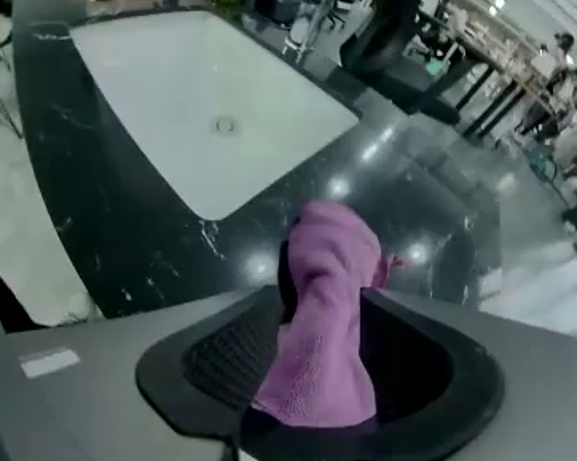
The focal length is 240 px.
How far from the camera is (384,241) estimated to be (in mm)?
228

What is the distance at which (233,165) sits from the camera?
0.22 m

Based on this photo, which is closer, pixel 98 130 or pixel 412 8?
pixel 98 130

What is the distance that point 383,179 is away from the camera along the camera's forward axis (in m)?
0.27

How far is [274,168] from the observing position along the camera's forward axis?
0.23 meters

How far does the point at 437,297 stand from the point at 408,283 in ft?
0.12

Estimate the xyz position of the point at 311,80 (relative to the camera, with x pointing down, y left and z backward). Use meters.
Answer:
(-0.245, -0.034, -0.345)

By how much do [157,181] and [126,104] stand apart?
4.23 inches

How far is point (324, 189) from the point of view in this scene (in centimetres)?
23.5

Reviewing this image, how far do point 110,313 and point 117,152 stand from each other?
5.02 inches

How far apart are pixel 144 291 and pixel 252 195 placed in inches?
4.36

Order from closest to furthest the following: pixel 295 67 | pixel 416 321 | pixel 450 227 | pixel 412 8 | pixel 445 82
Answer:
pixel 416 321 < pixel 450 227 < pixel 295 67 < pixel 412 8 < pixel 445 82

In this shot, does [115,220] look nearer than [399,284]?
Yes

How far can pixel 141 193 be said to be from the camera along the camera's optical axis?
17.3 centimetres

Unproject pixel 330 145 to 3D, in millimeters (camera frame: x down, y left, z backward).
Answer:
(-100, -50, -271)

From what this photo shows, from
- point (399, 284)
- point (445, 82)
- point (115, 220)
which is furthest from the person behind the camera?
point (445, 82)

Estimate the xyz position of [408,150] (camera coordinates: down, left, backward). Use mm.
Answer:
(-116, -183, -322)

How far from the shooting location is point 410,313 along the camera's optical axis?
82mm

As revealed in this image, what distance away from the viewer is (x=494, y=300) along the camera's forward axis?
9.26 inches

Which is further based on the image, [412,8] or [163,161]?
[412,8]

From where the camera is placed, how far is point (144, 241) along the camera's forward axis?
0.16 m

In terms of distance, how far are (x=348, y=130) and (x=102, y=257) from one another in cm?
30.0

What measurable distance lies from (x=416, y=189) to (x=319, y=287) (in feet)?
0.72
